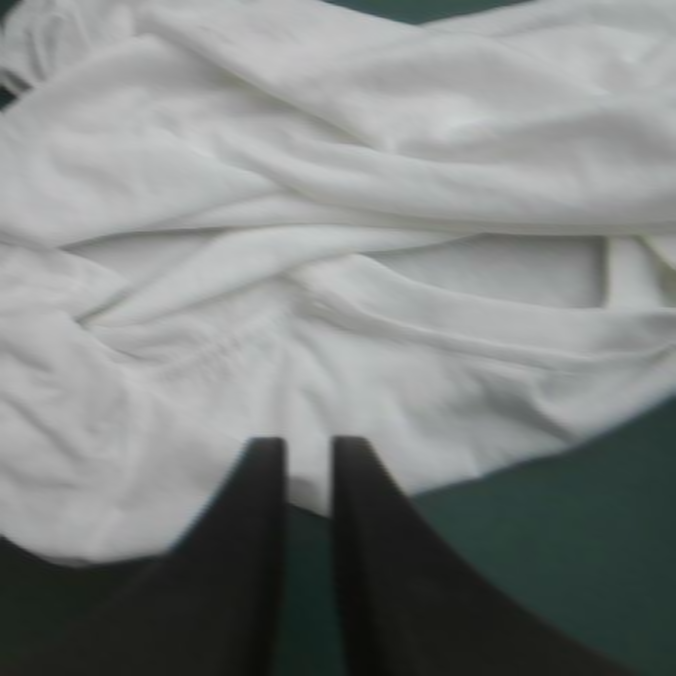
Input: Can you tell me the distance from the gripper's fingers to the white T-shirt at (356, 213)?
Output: I estimate 0.183 m.
